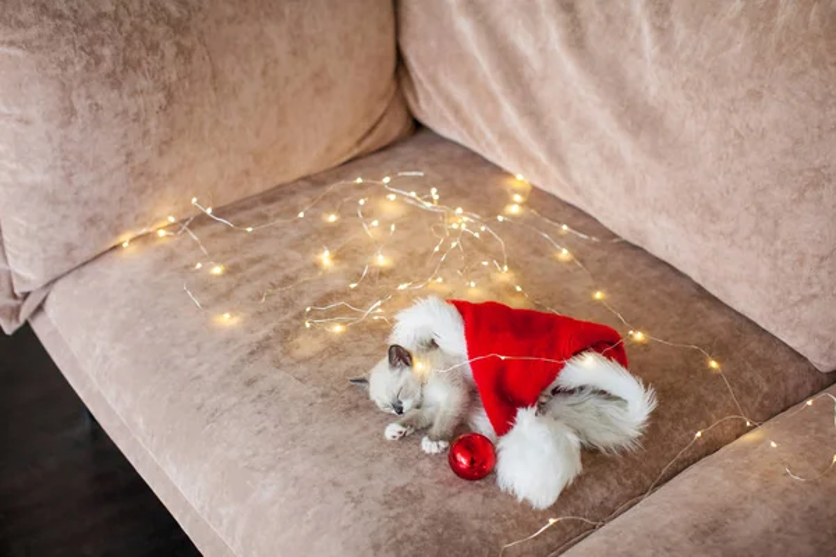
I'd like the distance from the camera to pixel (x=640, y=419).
~4.4 ft
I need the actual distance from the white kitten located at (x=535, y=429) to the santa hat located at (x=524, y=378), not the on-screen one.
~0.2 ft
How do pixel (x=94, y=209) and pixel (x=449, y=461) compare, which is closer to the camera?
Pixel (x=449, y=461)
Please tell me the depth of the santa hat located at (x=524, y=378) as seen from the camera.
~4.4 ft
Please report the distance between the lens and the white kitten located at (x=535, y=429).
~4.3 ft
